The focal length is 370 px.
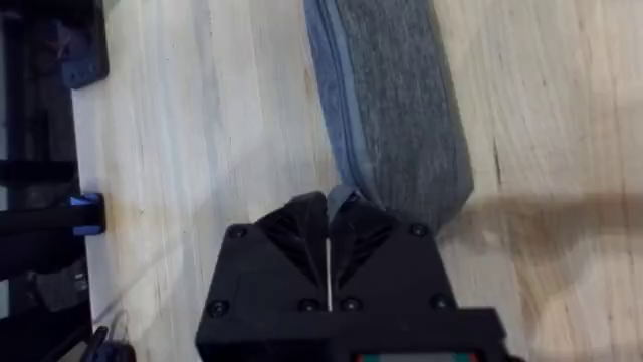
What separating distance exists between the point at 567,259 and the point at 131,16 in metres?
0.46

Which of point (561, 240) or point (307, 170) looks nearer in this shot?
point (561, 240)

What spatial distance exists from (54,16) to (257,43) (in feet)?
0.83

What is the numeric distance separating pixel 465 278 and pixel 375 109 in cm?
14.2

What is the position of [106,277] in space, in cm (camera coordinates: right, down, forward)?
(-24.7, 11.5, 41.4)

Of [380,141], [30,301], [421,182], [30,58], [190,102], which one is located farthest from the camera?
[30,58]

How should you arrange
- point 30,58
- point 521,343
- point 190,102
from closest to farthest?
1. point 521,343
2. point 190,102
3. point 30,58

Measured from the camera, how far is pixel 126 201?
40.1 cm

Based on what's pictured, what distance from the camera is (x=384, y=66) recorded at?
7.72 inches

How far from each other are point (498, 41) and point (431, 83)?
0.218 ft

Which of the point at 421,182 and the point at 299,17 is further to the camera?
the point at 299,17

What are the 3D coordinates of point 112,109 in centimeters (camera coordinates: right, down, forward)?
(-23.9, -7.4, 41.0)

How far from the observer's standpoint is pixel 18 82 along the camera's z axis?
200.3 centimetres

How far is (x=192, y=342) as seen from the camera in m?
0.36

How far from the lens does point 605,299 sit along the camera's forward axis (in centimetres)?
22.0

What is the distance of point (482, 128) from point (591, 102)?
62 mm

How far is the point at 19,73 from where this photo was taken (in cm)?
201.6

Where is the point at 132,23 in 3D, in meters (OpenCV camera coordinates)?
(-0.209, -0.164, 0.396)

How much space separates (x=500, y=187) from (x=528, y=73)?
2.98 inches

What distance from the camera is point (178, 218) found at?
368 millimetres

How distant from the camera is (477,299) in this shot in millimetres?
251

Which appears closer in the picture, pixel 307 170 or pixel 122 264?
pixel 307 170

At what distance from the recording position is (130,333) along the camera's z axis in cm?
39.8
